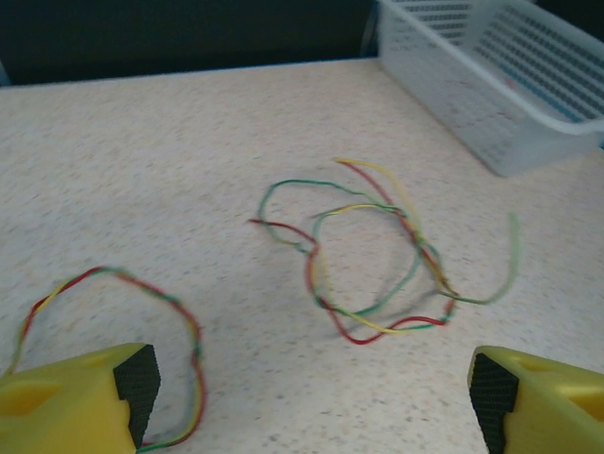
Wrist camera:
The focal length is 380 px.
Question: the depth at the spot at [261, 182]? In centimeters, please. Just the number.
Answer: 39.4

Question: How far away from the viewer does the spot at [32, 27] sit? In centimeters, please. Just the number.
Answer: 41.8

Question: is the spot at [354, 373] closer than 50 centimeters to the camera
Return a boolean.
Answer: True

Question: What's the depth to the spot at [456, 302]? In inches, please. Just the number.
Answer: 13.2

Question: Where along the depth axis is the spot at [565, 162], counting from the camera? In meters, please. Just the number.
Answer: 0.502

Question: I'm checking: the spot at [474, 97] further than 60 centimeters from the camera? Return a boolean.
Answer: False

